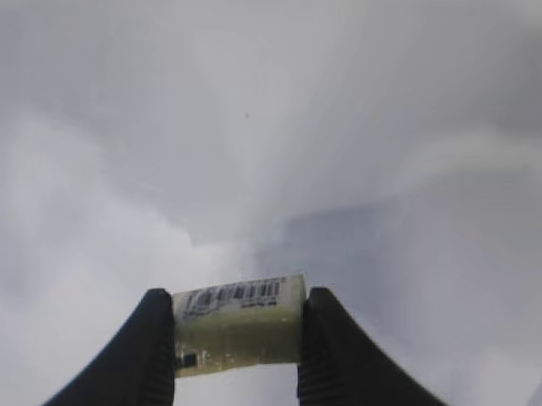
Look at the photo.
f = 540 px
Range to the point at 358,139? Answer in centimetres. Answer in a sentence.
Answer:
It's roughly 15.4 centimetres from the lens.
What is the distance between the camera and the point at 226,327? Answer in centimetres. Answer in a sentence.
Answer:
I'd say 11.2 centimetres.
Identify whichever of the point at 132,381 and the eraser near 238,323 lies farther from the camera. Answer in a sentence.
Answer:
The eraser near 238,323 is further away.
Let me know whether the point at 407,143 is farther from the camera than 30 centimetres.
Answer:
Nope.
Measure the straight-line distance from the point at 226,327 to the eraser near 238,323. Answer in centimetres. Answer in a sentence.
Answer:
I get 0.3 centimetres.
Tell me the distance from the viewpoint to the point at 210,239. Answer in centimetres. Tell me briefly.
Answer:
Estimated at 16.3 centimetres.
